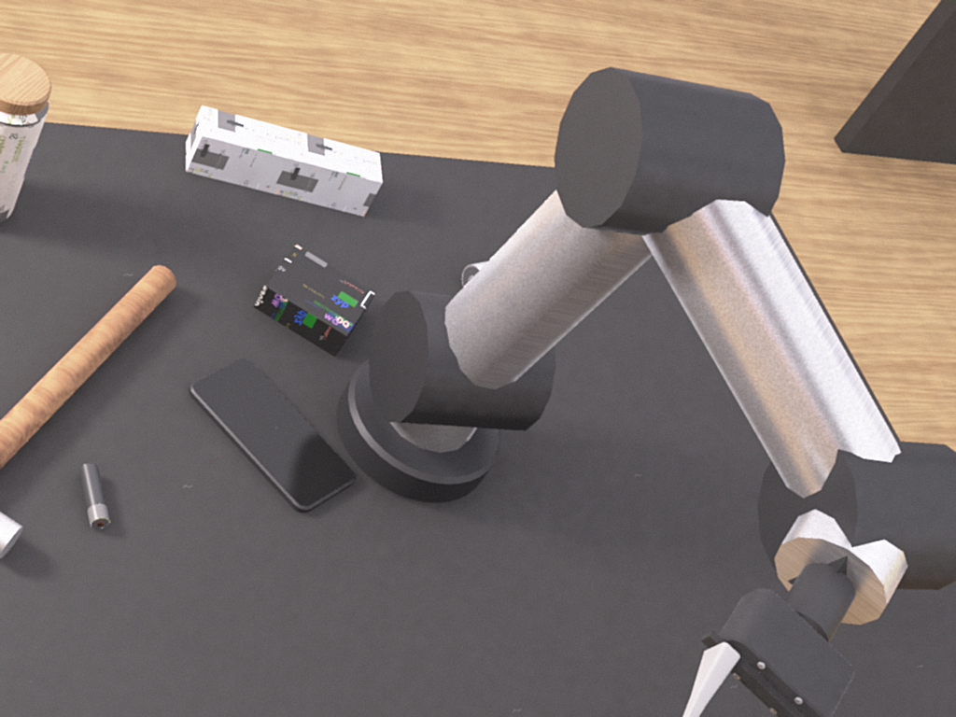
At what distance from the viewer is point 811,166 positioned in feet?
10.873

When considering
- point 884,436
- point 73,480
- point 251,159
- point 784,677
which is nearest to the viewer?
point 784,677

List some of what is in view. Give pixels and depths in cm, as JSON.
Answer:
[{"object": "box", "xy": [314, 300], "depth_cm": 149.4}, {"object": "phone", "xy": [272, 435], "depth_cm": 140.3}]

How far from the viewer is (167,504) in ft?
4.343

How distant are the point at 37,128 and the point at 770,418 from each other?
0.618 metres

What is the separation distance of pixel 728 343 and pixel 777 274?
0.056 meters

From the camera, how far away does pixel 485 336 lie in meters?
1.317

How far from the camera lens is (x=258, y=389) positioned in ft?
4.688

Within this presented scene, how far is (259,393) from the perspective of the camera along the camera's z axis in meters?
1.427

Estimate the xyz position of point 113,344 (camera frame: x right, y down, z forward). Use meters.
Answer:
(-0.290, -0.012, 1.377)

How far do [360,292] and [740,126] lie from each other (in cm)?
48.0

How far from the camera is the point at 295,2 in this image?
2.936 m

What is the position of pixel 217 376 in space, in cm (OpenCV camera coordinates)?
(-21.3, 1.5, 141.9)

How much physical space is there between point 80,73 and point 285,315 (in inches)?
48.66

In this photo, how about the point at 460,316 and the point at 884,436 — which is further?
the point at 460,316

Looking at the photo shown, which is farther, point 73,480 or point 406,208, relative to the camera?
point 406,208

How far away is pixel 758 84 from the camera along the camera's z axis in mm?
3428

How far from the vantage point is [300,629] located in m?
1.302
